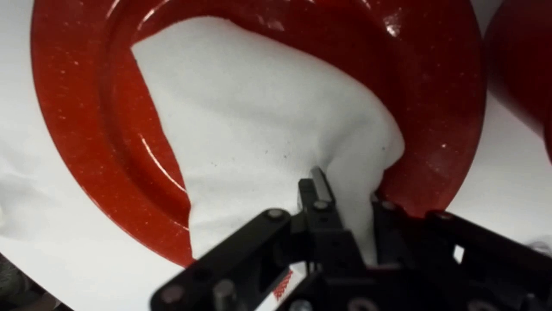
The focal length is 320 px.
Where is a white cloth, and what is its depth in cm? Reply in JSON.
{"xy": [267, 115], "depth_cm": 17.3}
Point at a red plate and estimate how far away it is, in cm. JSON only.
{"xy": [401, 43], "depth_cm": 15.9}
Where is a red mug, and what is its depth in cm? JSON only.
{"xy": [518, 36], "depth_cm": 13.4}
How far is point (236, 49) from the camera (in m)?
0.169
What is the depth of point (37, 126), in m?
0.255
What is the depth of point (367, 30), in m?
0.164
